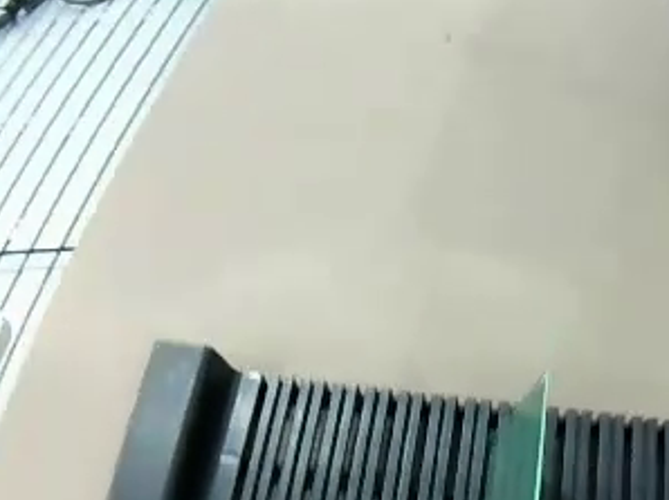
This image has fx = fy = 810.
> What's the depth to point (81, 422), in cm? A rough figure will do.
Close to 41 centimeters.
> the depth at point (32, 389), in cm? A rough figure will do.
That's 43 centimeters.
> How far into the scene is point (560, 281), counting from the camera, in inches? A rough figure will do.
Roughly 17 inches.
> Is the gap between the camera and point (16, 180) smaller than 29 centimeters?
No
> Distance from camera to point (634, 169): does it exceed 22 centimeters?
Yes
